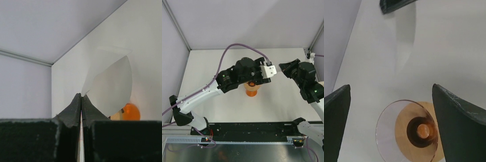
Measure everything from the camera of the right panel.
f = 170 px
| measured fingertip distance to the dripper at (405, 138) (cm) | 24.8 |
